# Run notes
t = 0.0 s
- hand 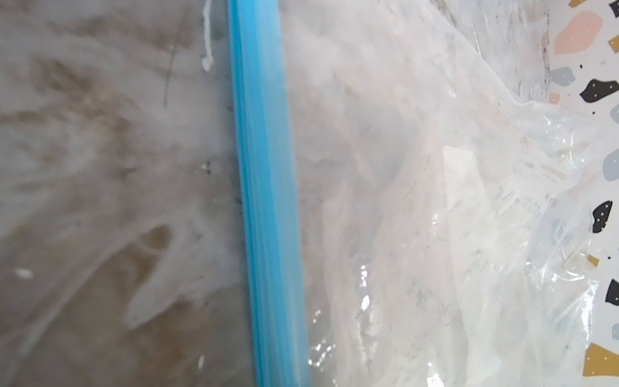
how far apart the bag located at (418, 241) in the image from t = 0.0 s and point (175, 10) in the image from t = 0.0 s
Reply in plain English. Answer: The straight-line distance between the bag located at (418, 241) in the image from t = 0.0 s and point (175, 10) in the image from t = 0.0 s is 0.132m.
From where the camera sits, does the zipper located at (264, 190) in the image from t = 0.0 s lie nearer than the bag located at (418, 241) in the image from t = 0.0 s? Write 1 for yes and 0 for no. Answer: 1
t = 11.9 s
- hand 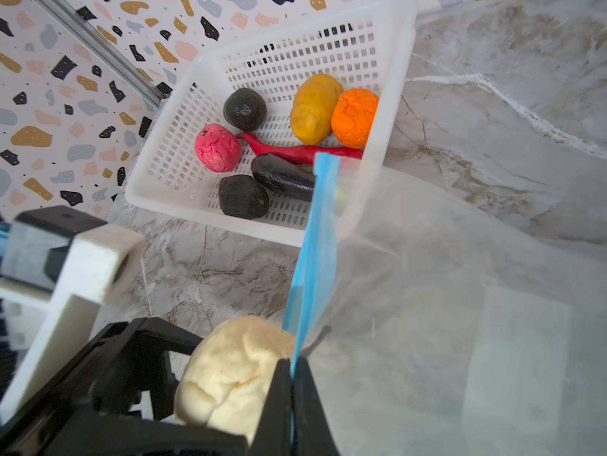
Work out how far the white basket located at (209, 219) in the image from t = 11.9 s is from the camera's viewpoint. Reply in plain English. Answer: The picture puts the white basket located at (209, 219) in the image from t = 11.9 s at a depth of 0.255m.
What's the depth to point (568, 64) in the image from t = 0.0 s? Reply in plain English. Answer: Judging by eye, point (568, 64) in the image from t = 0.0 s is 0.526m from the camera.
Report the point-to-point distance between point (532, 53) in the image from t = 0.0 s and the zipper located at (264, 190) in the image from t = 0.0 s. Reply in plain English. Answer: From point (532, 53) in the image from t = 0.0 s to the zipper located at (264, 190) in the image from t = 0.0 s it is 0.433m.
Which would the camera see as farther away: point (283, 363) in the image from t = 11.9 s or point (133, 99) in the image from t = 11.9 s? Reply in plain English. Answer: Of point (283, 363) in the image from t = 11.9 s and point (133, 99) in the image from t = 11.9 s, the camera is farther from point (133, 99) in the image from t = 11.9 s.
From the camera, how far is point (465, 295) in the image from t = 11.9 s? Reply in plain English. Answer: Seen from the camera, point (465, 295) in the image from t = 11.9 s lies at a depth of 0.232m.
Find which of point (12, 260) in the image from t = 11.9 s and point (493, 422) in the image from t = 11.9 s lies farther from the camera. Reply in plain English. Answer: Of the two, point (12, 260) in the image from t = 11.9 s and point (493, 422) in the image from t = 11.9 s, the farther is point (493, 422) in the image from t = 11.9 s.
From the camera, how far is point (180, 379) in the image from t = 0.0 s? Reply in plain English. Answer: The depth of point (180, 379) in the image from t = 0.0 s is 0.077m.
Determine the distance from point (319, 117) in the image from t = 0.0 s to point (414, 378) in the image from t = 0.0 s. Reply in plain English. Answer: Taking depth into account, point (319, 117) in the image from t = 0.0 s and point (414, 378) in the image from t = 0.0 s are 0.118m apart.
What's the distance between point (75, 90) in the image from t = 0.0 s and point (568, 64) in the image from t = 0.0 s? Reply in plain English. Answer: Point (75, 90) in the image from t = 0.0 s and point (568, 64) in the image from t = 0.0 s are 0.650m apart.
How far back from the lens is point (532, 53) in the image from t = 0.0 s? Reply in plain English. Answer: Point (532, 53) in the image from t = 0.0 s appears at a camera distance of 0.403m.
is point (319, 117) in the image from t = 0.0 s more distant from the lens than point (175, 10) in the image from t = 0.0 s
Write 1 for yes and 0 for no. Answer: 1
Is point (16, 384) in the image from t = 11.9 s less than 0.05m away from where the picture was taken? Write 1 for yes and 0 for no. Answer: 0
